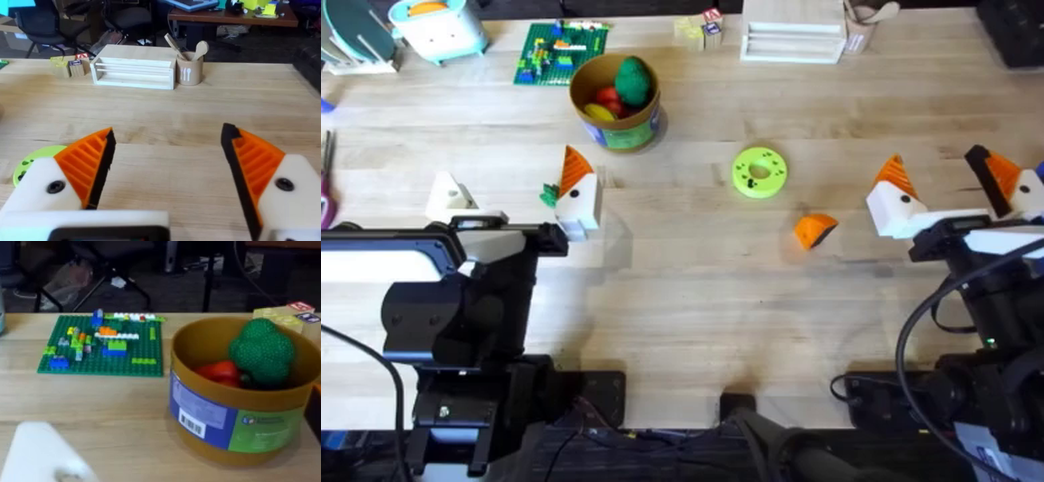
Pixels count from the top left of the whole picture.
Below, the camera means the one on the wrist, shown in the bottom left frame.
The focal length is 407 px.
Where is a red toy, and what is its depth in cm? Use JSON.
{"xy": [219, 371], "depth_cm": 41.3}
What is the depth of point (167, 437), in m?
0.423
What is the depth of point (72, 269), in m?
2.489
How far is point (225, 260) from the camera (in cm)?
283.5
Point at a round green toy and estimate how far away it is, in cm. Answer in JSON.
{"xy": [264, 348], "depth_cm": 38.6}
